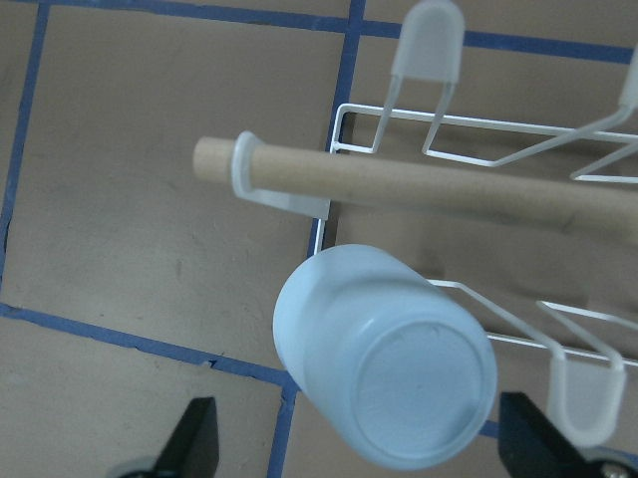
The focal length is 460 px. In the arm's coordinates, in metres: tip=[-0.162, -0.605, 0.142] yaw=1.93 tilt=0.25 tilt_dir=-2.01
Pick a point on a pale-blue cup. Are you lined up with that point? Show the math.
Pale-blue cup: pixel (384, 358)
Spot straight below the gripper: (356, 409)
Offset right in the picture ~ 0.011 m
Offset up in the picture ~ 0.021 m
Picture right, in the arm's axes = (cos(yaw), sin(yaw)) = (cos(1.93), sin(1.93)) = (-0.352, 0.936)
Picture up, in the arm's axes = (-sin(yaw), cos(yaw)) = (-0.936, -0.352)
Move = offset right * picture right + offset up * picture up = 0.011 * (-0.352, 0.936) + 0.021 * (-0.936, -0.352) = (-0.024, 0.003) m
New position = tip + move = (-0.162, -0.605) + (-0.024, 0.003) = (-0.186, -0.602) m
Distance to move = sqrt((-0.024)**2 + 0.003**2) = 0.024 m
Lined up (within 0.02 m)? 0.024 >= 0.02, so no
